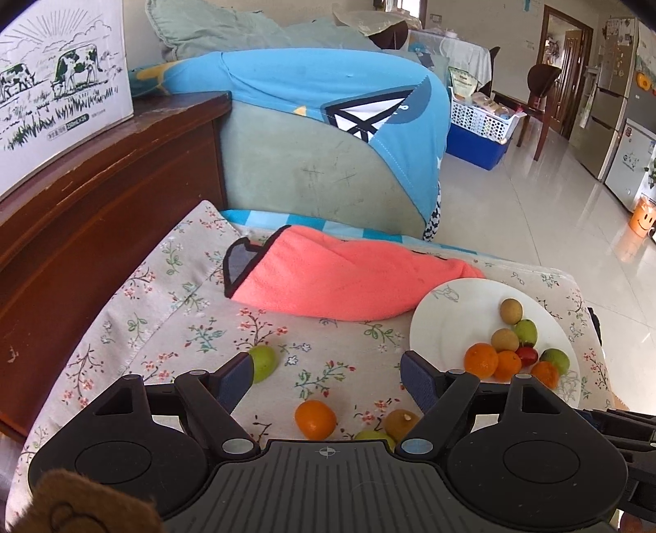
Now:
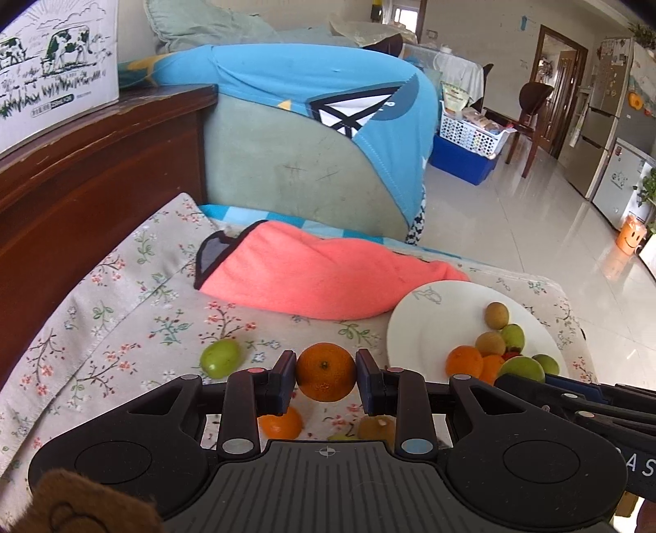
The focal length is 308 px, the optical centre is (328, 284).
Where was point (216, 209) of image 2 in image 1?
[238, 214]
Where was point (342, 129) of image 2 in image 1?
[358, 134]
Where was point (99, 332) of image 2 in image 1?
[135, 343]
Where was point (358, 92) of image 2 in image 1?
[372, 96]
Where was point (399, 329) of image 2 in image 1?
[420, 328]
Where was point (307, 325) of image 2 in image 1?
[335, 327]
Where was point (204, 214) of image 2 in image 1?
[227, 220]
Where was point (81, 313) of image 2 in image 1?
[117, 326]
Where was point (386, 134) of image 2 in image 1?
[401, 137]
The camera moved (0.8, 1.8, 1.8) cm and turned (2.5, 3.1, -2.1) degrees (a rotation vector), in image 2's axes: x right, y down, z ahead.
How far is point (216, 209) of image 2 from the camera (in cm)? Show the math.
Same point in image 1: (238, 214)
Lens distortion: too large to triangulate
Estimated depth ≈ 41.4 cm
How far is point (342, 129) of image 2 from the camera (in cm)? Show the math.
Same point in image 1: (358, 134)
Lens distortion: too large to triangulate
Estimated depth ≈ 34.4 cm
